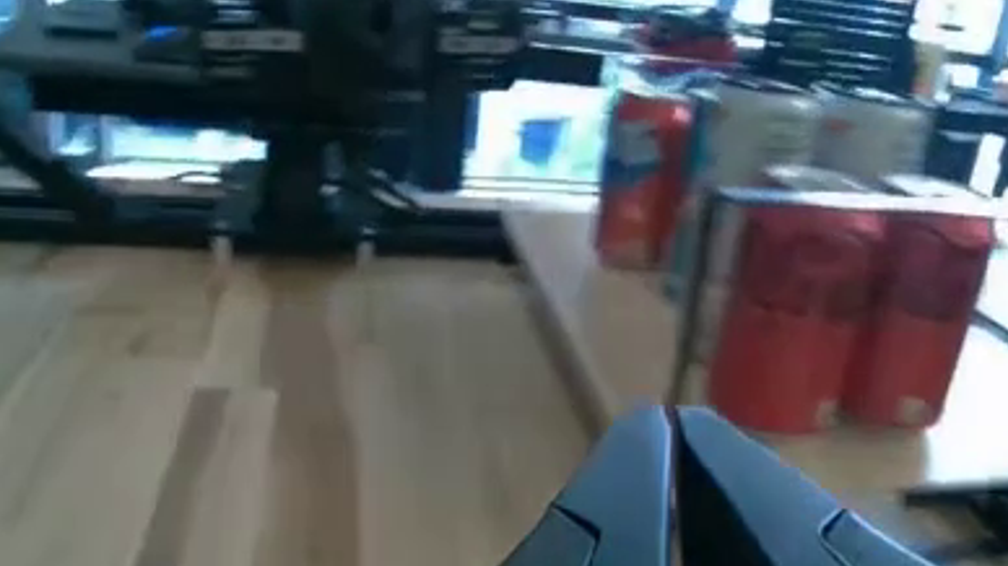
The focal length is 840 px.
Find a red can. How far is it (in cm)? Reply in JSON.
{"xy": [907, 351], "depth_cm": 40.7}
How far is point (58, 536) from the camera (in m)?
0.347
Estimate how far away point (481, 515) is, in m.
0.398
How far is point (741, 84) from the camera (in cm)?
43.5
